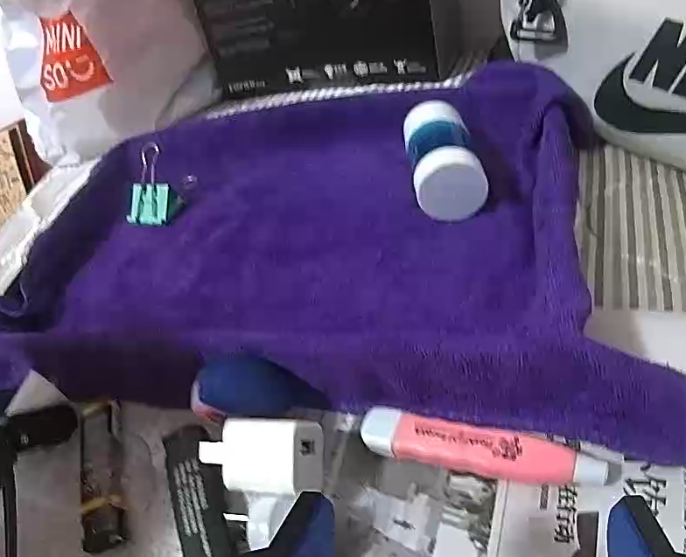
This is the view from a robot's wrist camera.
closer one (the towel at pixel (322,279), the white charger at pixel (269,456))	white charger
the pink highlighter at pixel (488,456)-to-Miniso bag at pixel (68,34) depth gap (meters)	0.220
the point at (84,18) or the point at (306,313) in front	point at (306,313)
the point at (425,110) or the point at (209,170) in front	point at (425,110)
